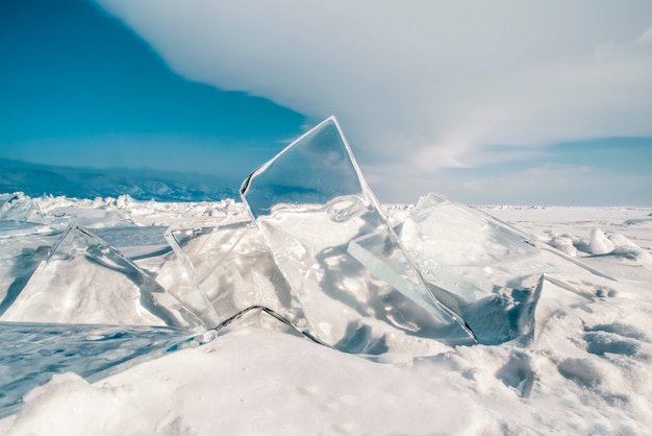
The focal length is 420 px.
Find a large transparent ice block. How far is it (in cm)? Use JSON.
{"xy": [345, 251], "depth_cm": 131.8}
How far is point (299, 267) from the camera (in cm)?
128.9
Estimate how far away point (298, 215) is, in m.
1.358
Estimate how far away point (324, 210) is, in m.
1.378
